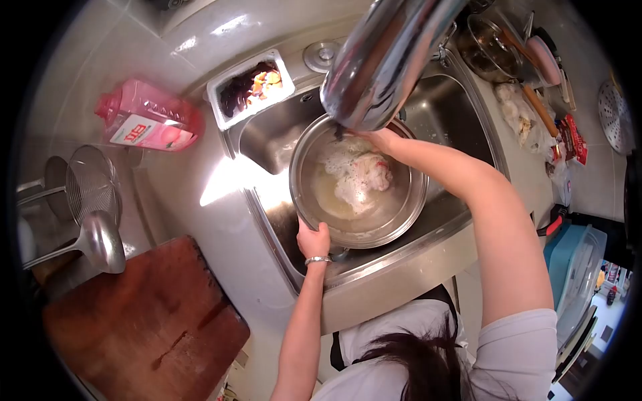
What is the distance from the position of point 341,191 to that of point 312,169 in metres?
0.10

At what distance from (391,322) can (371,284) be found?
10.3 centimetres

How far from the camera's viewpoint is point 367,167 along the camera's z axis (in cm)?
56.1

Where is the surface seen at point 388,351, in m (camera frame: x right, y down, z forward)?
(0.060, 0.151, 0.161)

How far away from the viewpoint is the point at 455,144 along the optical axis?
535 mm

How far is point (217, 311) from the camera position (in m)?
0.33

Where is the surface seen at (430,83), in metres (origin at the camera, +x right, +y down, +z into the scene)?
(0.273, -0.318, 0.436)

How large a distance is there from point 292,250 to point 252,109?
1.018ft

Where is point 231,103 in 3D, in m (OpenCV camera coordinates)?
(-0.181, -0.183, 0.316)

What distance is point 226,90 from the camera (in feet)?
1.03

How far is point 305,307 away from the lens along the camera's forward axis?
336 mm

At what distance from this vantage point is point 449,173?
24.0cm

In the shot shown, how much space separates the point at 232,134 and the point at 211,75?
139mm

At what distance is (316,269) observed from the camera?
37.9cm

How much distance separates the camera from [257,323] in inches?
15.33

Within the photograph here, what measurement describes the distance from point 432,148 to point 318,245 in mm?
270

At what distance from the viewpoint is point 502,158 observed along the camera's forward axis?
0.37 metres
